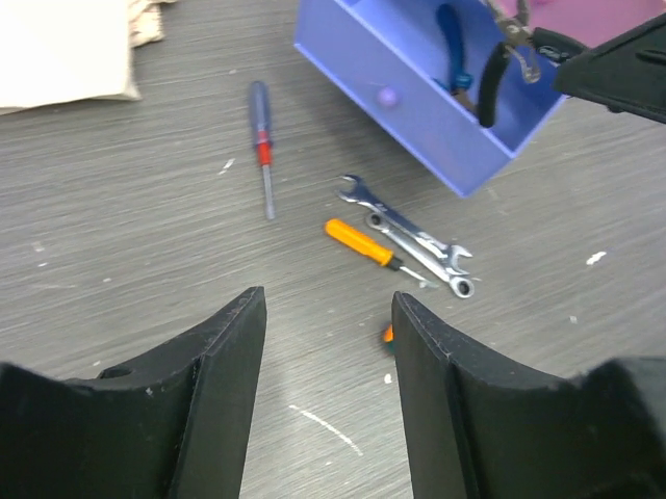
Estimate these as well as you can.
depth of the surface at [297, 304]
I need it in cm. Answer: It's roughly 39.9 cm from the lens.
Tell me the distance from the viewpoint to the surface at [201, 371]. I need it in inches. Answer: Depth: 3.0 in.
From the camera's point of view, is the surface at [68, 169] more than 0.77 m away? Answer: No.
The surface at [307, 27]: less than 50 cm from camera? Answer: Yes.
